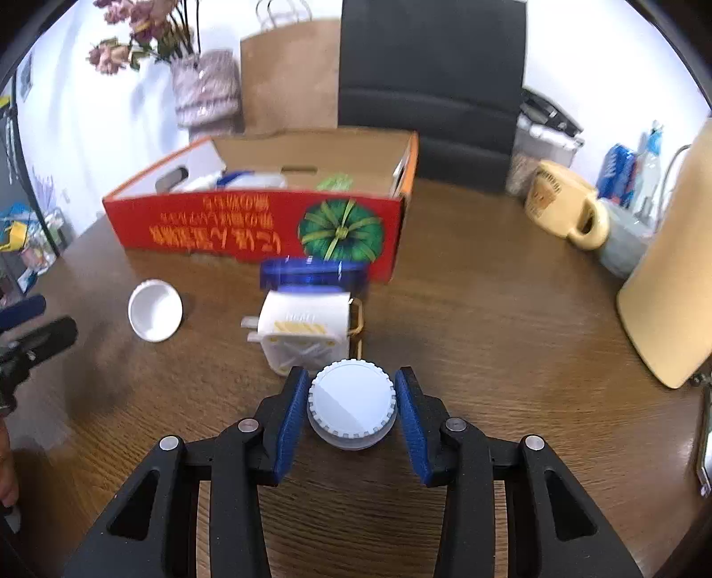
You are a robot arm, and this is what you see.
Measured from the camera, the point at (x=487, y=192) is 13.5 inches away.
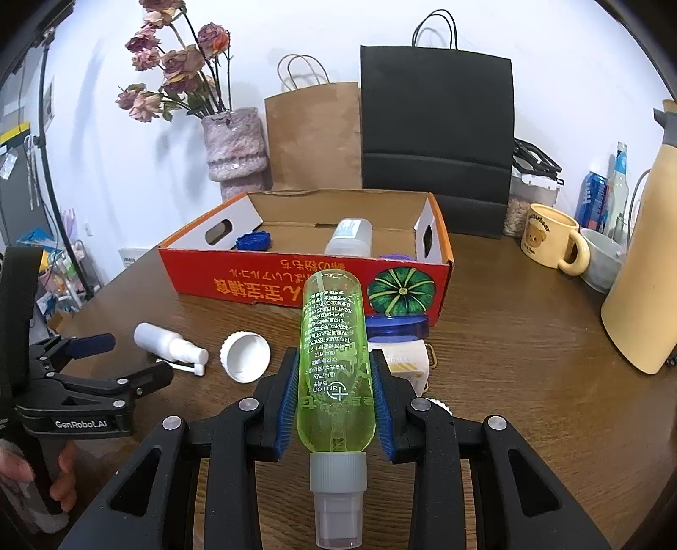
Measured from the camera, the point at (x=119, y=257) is 37.9 inches away.
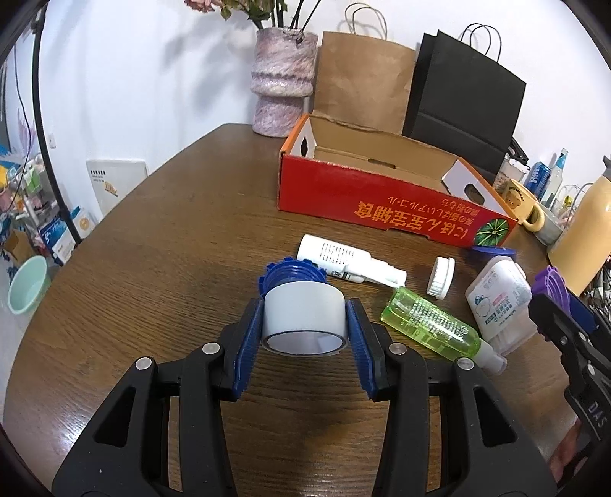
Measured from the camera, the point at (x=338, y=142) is 16.3 inches away.
